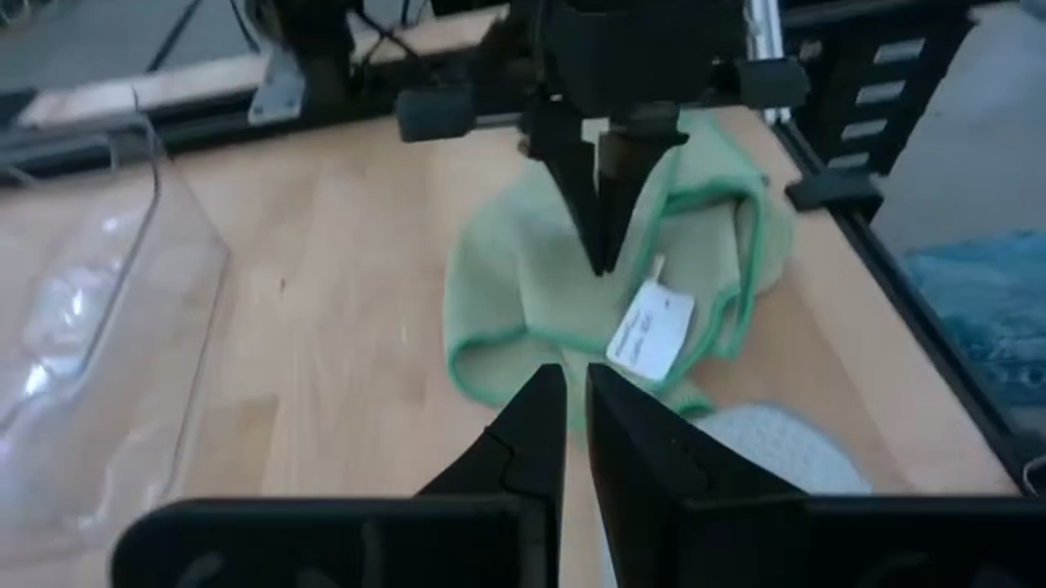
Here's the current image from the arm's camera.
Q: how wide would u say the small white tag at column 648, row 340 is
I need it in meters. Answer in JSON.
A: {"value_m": 0.033}
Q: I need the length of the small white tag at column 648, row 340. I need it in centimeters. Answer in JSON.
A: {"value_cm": 4.7}
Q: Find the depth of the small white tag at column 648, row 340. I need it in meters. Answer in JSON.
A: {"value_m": 0.277}
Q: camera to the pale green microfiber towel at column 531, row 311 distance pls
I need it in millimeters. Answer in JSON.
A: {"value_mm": 287}
